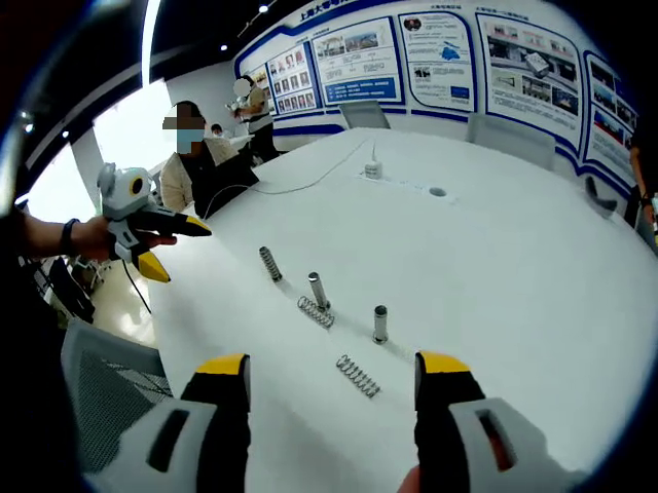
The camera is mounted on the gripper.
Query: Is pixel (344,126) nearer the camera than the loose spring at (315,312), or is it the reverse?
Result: The loose spring at (315,312) is nearer.
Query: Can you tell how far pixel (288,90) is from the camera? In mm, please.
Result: 2602 mm.
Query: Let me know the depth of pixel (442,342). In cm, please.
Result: 19.8 cm.
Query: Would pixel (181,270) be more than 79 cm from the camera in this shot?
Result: No
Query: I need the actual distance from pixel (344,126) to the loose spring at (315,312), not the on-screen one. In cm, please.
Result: 279.6 cm or so.
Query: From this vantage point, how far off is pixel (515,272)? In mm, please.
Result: Estimated at 235 mm.
